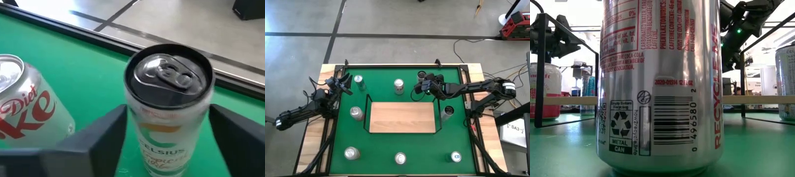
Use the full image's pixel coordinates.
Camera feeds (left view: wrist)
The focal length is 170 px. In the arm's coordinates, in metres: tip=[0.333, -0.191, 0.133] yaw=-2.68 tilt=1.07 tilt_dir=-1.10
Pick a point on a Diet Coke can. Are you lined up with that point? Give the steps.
Diet Coke can: pixel (19, 106)
Spot straight below the gripper: (173, 114)
Gap right in the picture ≈ -0.130 m
Gap up in the picture ≈ 0.027 m
Picture right, in the arm's axes = (cos(yaw), sin(yaw)) = (cos(-2.68), sin(-2.68)) = (-0.895, -0.445)
Picture up, in the arm's axes = (-sin(yaw), cos(yaw)) = (0.445, -0.895)
Move = gap right × picture right + gap up × picture up = -0.130 × (-0.895, -0.445) + 0.027 × (0.445, -0.895) = (0.128, 0.034) m
New position = tip + move = (0.333, -0.191) + (0.128, 0.034) = (0.461, -0.157) m
Distance to move = √(0.128² + 0.034²) = 0.132 m
Lined up (within 0.02 m)? 0.132 ≥ 0.02, so no
